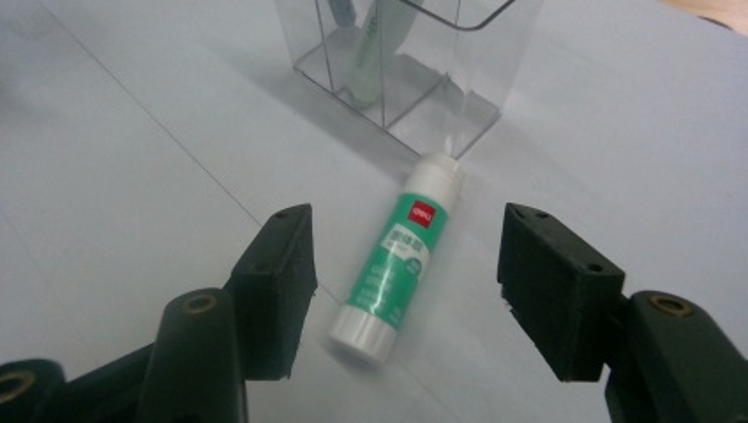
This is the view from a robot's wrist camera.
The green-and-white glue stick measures 2.2 cm across.
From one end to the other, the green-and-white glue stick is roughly 9.7 cm.
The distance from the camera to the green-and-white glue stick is 15.8 cm.
